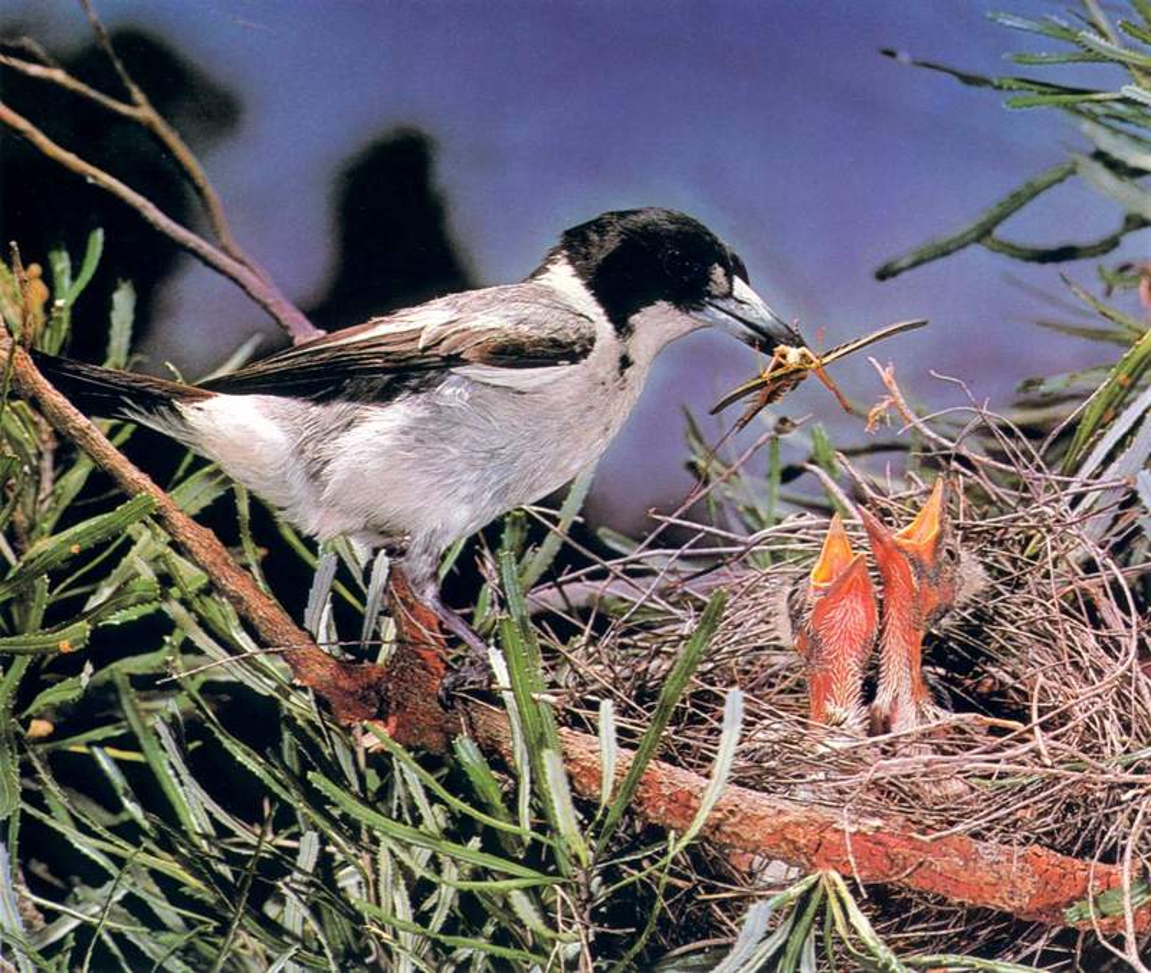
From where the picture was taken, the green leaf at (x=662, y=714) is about 55 cm away.
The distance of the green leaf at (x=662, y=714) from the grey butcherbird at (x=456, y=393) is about 15 cm.
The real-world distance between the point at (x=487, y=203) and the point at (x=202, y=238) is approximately 9 cm.
